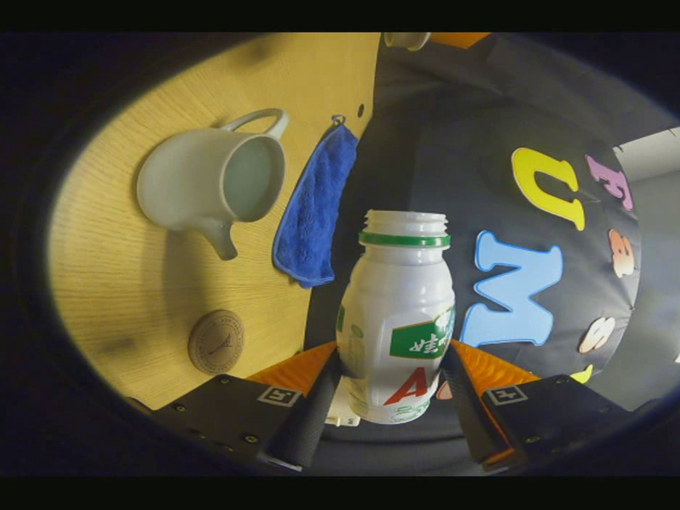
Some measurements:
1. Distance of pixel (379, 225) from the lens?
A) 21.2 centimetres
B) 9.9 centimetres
B) 9.9 centimetres
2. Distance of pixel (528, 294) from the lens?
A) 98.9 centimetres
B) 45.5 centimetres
B) 45.5 centimetres
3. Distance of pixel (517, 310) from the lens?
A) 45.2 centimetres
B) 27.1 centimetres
A) 45.2 centimetres
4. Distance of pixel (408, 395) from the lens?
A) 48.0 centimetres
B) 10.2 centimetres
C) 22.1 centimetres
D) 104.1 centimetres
B) 10.2 centimetres
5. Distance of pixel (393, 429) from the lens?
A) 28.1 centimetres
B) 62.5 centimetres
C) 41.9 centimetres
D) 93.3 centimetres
C) 41.9 centimetres
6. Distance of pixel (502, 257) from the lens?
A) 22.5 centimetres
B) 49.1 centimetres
B) 49.1 centimetres
